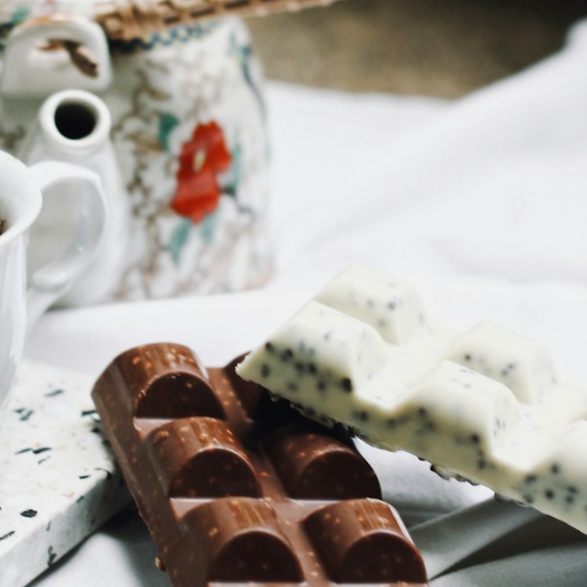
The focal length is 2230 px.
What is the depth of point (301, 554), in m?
0.52
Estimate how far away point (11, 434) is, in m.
0.58
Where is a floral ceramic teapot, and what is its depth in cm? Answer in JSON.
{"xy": [110, 48], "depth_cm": 65.7}
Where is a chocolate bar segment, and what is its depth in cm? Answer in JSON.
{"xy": [285, 563], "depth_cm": 51.1}
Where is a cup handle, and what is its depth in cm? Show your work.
Location: (80, 236)
Opposite edges: (27, 327), (82, 168)
Size in the image = sqrt((82 - 27)**2 + (327 - 168)**2) = 168 px
True size ~ 4.5 cm
Distance from the camera = focal length * true size / size in the image = 2230 * 4.5 / 168 = 59.7 cm
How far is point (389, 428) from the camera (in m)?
0.55
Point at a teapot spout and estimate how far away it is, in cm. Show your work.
Location: (96, 153)
Opposite edges: (69, 90), (93, 302)
Size in the image = sqrt((93 - 69)**2 + (302 - 90)**2) = 213 px
True size ~ 6.2 cm
Distance from the camera = focal length * true size / size in the image = 2230 * 6.2 / 213 = 64.9 cm
